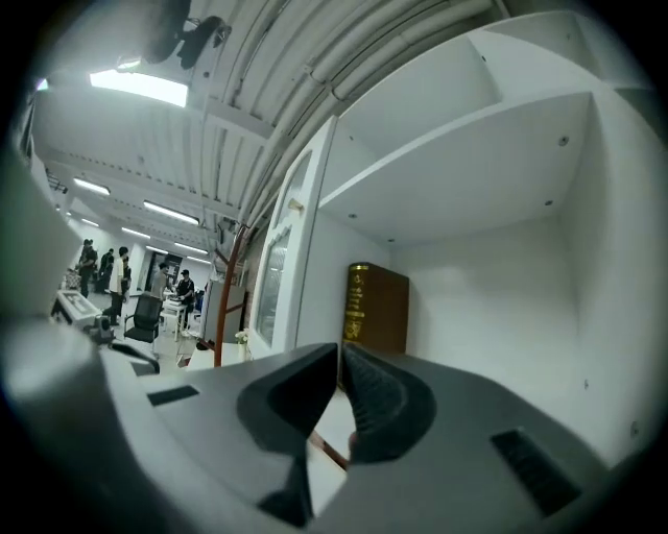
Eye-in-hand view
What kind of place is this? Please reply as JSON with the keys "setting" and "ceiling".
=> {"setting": "large indoor workspace", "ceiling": "white with exposed pipes and long lights"}
How far back from the lens is the point at (309, 334) in centimeters?
=> 22.3
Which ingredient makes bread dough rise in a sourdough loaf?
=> A sourdough starter (wild yeast).
Find the distance between the book at (378, 309) and the camera. In centimeters, please.
=> 26.1
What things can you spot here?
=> I can see a gripper, a white cabinet with an open door, a brown book, office chairs, tables, several people, ceiling lights and pipes.
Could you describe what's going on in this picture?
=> A gripper with dark fingertips is in front of an open white cabinet that has a brown book with gold lettering standing inside. To the left, several people are standing in a bright room with office chairs and tables. Long ceiling lights and exposed pipes run overhead.
which one closer to camera, the point at (214, 186) or the point at (390, 227)?
=> point at (390, 227)
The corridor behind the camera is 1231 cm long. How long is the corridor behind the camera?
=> The corridor behind the camera is 1231 cm long.
Give the depth of the point at (458, 183) relative to the camera. In centimeters, please.
=> 15.3
